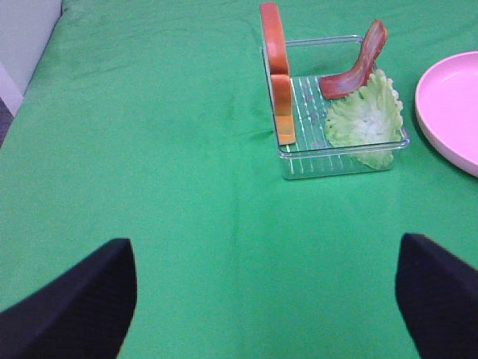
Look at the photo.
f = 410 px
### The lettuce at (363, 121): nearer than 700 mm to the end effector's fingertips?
yes

